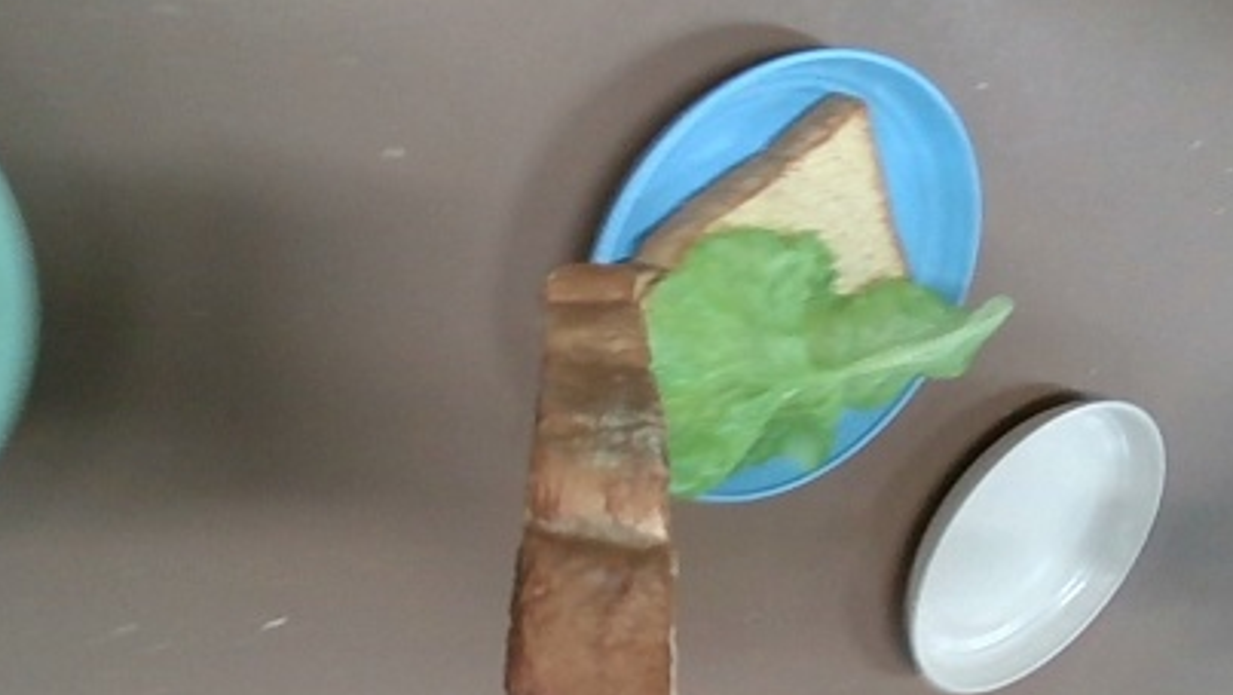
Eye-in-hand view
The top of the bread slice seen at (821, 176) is 24 millimetres above the tabletop.
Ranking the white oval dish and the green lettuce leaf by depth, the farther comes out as the white oval dish.
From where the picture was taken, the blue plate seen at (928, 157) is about 509 millimetres away.
